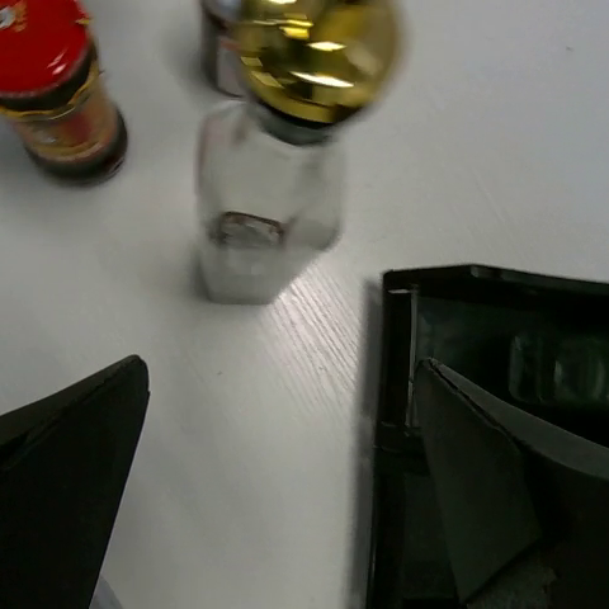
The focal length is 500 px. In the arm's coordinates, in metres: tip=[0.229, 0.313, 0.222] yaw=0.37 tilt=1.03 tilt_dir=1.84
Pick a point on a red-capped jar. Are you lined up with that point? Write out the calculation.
Red-capped jar: at (24, 56)
Where the gripper would land if lowered straight down: (241, 374)
Offset right in the image ≈ -0.107 m
Offset up in the image ≈ 0.135 m
Image right, in the arm's axes = (cos(yaw), sin(yaw)) = (cos(0.37), sin(0.37)) = (0.932, 0.362)
Image up, in the arm's axes = (-sin(yaw), cos(yaw)) = (-0.362, 0.932)
Move = offset right · image right + offset up · image up = -0.107 · (0.932, 0.362) + 0.135 · (-0.362, 0.932) = (-0.149, 0.087) m
Target = tip + move = (0.229, 0.313) + (-0.149, 0.087) = (0.080, 0.400) m
Distance to move = √((-0.149)² + 0.087²) = 0.173 m
Lined up (within 0.02 m)? 0.173 ≥ 0.02, so no
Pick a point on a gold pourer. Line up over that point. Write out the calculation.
Gold pourer: at (317, 57)
Where the gripper would land if lowered straight down: (241, 374)
Offset right in the image ≈ -0.002 m
Offset up in the image ≈ 0.060 m
Image right, in the arm's axes = (cos(yaw), sin(yaw)) = (cos(0.37), sin(0.37)) = (0.932, 0.362)
Image up, in the arm's axes = (-sin(yaw), cos(yaw)) = (-0.362, 0.932)
Move = offset right · image right + offset up · image up = -0.002 · (0.932, 0.362) + 0.060 · (-0.362, 0.932) = (-0.024, 0.055) m
Target = tip + move = (0.229, 0.313) + (-0.024, 0.055) = (0.205, 0.368) m
Distance to move = √((-0.024)² + 0.055²) = 0.060 m
Lined up to begin with (within 0.02 m)? 0.060 ≥ 0.02, so no
